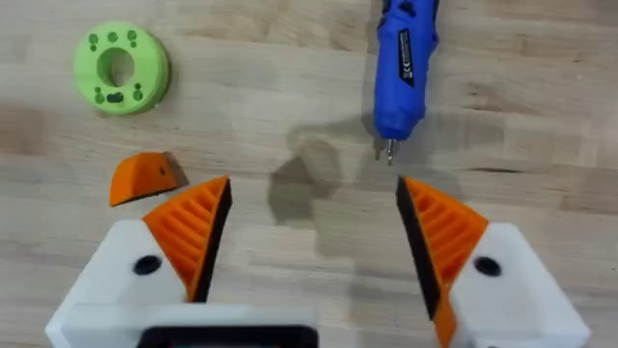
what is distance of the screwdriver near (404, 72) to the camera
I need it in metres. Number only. 0.314
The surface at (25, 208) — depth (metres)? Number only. 0.376
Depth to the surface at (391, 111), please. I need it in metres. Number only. 0.319
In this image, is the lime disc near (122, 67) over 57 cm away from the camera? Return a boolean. False
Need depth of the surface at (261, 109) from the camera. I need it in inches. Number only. 14.3
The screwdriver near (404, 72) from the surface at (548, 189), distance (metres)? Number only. 0.198
